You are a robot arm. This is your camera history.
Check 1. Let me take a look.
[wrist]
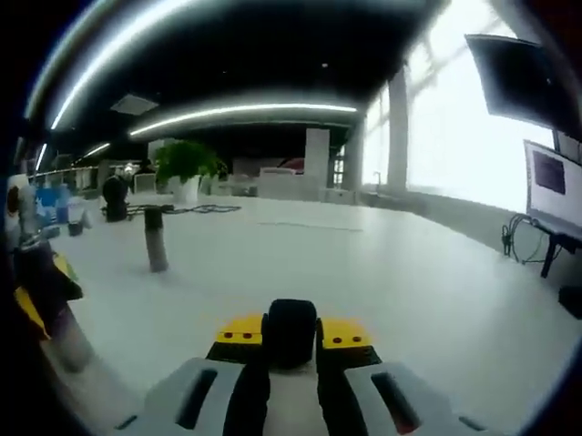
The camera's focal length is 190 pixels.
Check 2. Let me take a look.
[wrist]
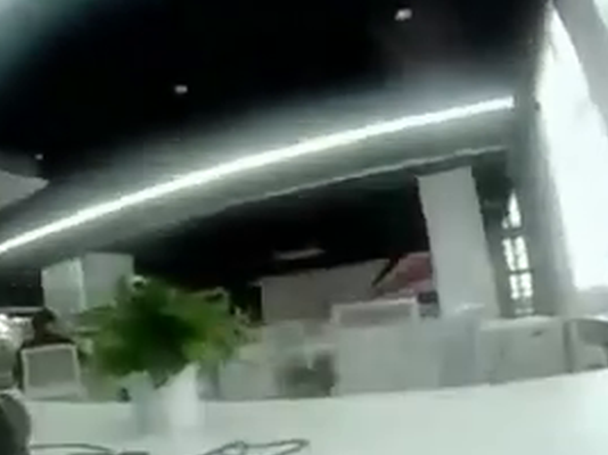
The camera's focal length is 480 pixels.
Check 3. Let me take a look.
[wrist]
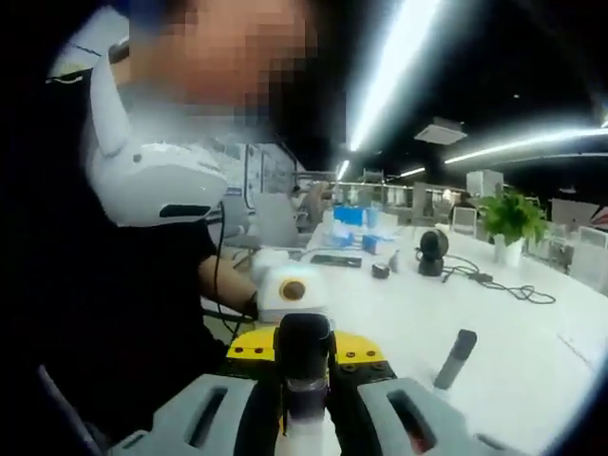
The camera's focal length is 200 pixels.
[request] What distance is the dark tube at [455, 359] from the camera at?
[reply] 6 inches
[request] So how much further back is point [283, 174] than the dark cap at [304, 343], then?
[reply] 168 inches
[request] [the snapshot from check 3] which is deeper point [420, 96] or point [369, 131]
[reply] point [369, 131]
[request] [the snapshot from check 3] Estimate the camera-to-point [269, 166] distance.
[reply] 139 inches
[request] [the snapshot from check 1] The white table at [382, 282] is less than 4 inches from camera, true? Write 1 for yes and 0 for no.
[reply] 0
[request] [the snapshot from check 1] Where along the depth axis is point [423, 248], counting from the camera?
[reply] 14 inches
